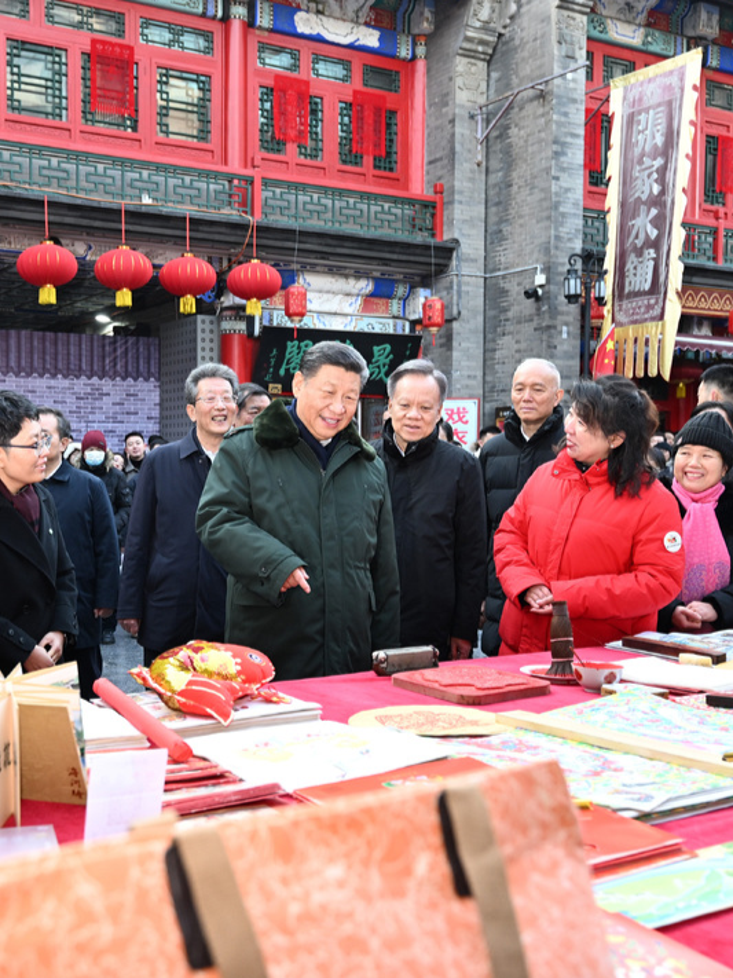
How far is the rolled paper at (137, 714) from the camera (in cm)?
157.4
